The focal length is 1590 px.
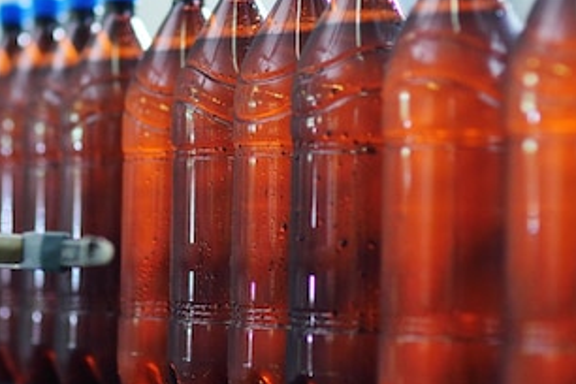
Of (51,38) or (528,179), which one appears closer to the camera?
(528,179)

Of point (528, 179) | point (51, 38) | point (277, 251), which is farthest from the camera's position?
point (51, 38)

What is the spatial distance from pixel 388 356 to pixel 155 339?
41 centimetres

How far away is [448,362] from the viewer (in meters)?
1.38

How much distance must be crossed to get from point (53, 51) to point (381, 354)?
30.0 inches

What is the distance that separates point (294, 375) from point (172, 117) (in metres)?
0.36

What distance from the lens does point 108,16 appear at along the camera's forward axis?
188 centimetres

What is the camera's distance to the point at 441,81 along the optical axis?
1.38 metres

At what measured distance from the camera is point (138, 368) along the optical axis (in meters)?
1.75

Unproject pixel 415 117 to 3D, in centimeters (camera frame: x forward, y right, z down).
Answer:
(140, 11, -6)

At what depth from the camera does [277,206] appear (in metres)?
1.57

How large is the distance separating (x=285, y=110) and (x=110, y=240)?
412 millimetres

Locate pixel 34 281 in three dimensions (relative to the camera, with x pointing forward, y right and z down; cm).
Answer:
(196, -32, 11)

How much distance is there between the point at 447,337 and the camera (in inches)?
54.3

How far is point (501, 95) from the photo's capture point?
4.48 ft

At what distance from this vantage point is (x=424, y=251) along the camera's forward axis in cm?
139

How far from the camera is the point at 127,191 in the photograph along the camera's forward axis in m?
1.80

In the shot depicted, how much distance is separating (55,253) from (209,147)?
0.22 m

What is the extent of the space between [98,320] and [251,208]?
373 millimetres

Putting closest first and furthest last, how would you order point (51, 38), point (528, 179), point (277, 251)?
1. point (528, 179)
2. point (277, 251)
3. point (51, 38)

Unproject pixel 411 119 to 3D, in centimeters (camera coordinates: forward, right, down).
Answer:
(140, 11, -6)

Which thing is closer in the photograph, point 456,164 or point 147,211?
point 456,164

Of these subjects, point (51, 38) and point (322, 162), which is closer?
point (322, 162)
